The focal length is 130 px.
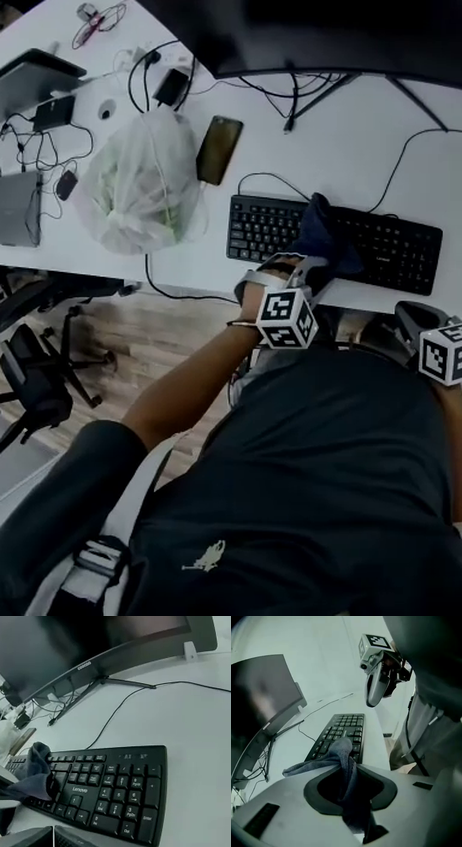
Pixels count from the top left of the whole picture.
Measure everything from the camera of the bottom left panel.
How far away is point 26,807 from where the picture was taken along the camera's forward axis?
178mm

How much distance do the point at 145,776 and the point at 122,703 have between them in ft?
0.777

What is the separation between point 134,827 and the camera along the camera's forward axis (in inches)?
4.89

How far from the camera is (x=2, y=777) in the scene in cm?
14.4

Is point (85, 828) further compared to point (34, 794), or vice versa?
point (34, 794)

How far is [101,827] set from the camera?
12.9 centimetres

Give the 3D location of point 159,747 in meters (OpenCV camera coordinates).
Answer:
(0.064, 0.021, 0.198)

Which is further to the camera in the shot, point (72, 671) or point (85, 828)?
point (72, 671)

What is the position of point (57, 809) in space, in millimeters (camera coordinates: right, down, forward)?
(-80, 119, 156)

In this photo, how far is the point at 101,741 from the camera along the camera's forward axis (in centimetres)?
27.6

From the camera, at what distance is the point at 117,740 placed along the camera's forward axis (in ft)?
0.866

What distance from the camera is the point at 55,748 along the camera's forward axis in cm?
31.4

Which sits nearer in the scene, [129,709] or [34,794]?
[34,794]

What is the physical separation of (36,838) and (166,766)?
16.9 centimetres

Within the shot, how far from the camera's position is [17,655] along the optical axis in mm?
332

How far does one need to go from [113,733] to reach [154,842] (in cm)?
21.1

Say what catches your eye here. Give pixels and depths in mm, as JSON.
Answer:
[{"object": "cloth", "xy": [33, 766], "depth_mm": 199}, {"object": "keyboard", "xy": [119, 786], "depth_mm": 165}]

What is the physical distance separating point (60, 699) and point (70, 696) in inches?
2.79
